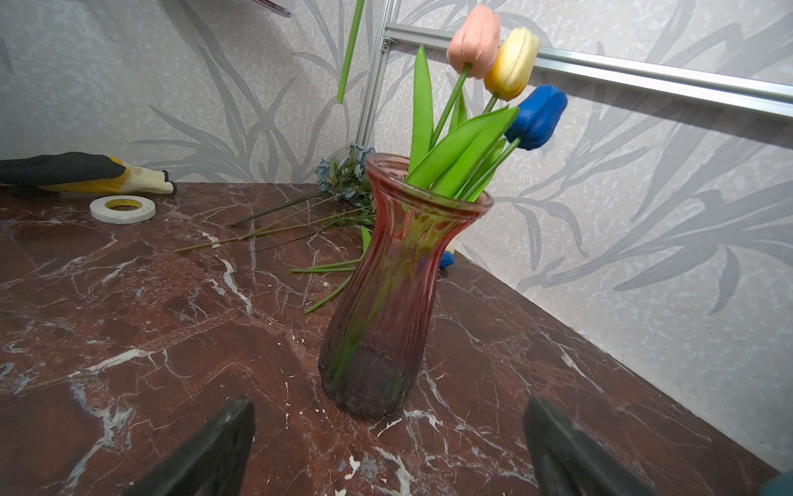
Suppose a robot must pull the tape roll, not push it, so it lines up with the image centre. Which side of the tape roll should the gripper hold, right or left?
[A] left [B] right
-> [B] right
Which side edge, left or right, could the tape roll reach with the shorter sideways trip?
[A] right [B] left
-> [B] left
